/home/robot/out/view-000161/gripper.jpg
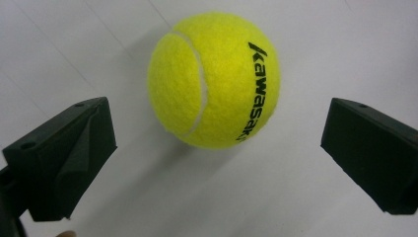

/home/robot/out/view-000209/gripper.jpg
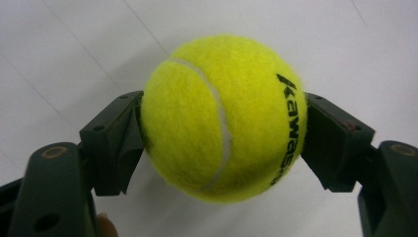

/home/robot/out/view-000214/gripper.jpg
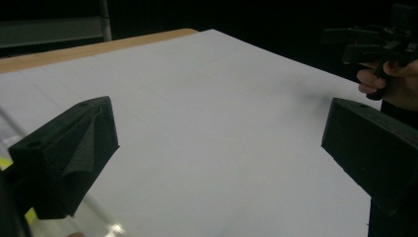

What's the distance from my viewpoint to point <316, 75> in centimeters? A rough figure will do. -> 53
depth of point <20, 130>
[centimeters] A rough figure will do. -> 24
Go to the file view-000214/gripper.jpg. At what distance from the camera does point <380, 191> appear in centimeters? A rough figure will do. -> 6
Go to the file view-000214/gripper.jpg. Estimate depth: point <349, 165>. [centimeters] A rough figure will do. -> 8
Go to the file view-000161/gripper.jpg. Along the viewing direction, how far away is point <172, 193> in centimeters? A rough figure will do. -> 15
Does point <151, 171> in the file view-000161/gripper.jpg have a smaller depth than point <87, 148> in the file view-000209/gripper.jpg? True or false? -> False
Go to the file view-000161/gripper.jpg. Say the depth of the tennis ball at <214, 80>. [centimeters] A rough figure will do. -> 8
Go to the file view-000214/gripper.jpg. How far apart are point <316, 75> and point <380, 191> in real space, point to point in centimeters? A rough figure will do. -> 53
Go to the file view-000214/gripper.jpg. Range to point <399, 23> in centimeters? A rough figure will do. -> 32
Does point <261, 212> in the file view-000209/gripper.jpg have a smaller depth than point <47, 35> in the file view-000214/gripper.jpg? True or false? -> True
